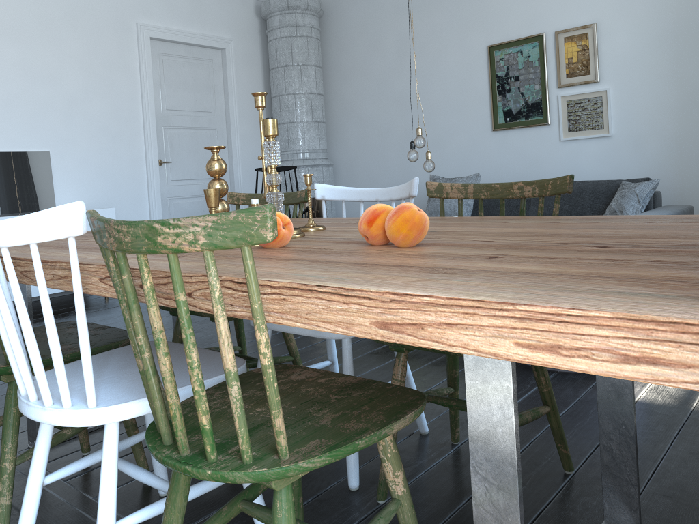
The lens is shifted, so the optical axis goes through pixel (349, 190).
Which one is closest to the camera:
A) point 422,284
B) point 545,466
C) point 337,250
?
point 422,284

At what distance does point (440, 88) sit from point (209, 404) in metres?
5.30

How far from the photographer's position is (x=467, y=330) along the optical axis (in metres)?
0.64

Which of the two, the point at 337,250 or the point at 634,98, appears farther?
the point at 634,98

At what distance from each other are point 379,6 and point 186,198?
2.91 metres

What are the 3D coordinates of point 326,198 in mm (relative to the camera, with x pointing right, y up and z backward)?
(-84, -29, -2199)

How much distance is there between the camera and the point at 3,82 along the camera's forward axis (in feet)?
16.0

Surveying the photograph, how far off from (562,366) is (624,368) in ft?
0.19

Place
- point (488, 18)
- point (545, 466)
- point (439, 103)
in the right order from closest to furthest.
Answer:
point (545, 466)
point (488, 18)
point (439, 103)

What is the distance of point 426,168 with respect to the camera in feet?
12.4

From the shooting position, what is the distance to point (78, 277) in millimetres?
1110

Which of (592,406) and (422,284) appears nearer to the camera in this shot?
(422,284)

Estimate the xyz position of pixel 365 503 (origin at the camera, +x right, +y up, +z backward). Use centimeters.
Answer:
(4, -82, -157)

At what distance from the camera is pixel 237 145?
6644mm

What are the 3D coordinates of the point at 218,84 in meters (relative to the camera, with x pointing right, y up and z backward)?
(-1.43, 1.15, -6.58)

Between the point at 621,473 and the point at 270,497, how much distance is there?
896 mm

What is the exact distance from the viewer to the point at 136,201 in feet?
18.8

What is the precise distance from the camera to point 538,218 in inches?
61.8

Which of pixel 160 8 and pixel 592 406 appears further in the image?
pixel 160 8

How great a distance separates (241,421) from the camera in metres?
0.87

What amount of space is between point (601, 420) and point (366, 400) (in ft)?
2.12

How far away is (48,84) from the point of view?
514 cm

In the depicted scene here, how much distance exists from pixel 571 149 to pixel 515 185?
3821 mm
